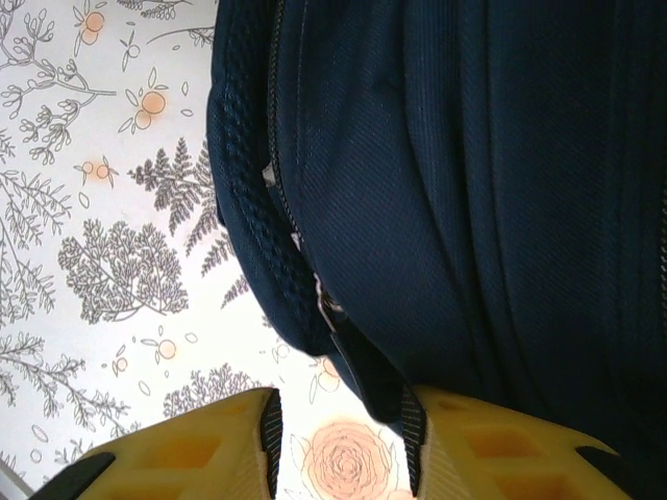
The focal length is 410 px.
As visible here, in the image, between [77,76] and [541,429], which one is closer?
[541,429]

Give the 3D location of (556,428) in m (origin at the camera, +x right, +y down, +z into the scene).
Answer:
(0.037, 0.031, 0.069)

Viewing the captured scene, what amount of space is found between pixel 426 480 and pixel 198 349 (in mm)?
143

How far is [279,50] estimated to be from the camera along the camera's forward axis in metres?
0.097

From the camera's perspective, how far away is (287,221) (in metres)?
0.109

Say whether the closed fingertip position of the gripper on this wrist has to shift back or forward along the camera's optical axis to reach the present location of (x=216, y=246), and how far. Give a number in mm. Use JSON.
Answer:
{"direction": "forward", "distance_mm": 99}

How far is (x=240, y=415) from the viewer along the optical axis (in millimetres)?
76

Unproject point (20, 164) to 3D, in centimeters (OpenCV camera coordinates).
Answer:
(-16.8, -4.6, 21.4)

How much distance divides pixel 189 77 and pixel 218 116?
108 mm

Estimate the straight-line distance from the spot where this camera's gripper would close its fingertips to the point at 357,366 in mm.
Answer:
10

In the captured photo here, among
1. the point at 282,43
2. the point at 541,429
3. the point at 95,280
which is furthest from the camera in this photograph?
the point at 95,280

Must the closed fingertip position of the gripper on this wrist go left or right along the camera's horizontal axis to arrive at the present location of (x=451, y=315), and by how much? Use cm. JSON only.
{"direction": "right", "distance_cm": 2.1}

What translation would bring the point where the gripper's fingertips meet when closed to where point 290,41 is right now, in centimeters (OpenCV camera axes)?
(-1.2, -8.5, 0.3)

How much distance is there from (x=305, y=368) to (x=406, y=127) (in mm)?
132

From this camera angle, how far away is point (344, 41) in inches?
3.51

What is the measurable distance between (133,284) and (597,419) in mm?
193

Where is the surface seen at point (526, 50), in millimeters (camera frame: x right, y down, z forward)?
(33, -34, 69)

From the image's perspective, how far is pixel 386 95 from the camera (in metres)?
0.080

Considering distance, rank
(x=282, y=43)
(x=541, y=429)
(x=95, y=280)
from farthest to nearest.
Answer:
(x=95, y=280), (x=282, y=43), (x=541, y=429)

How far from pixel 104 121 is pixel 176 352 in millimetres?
123

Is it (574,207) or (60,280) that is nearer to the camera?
(574,207)

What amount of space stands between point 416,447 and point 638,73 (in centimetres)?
7.8

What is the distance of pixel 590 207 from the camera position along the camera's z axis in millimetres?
69

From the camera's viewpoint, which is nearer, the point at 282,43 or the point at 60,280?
the point at 282,43

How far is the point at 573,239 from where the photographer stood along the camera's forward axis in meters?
0.070

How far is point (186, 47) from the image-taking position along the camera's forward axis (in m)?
0.200

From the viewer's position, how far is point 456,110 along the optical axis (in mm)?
75
